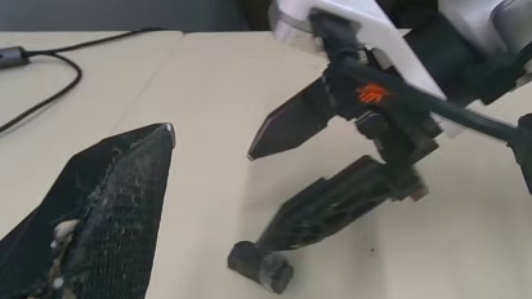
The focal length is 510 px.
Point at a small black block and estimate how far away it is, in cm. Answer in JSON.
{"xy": [260, 266], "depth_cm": 28.2}
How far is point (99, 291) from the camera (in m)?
0.066
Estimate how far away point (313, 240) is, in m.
0.244
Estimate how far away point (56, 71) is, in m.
0.546
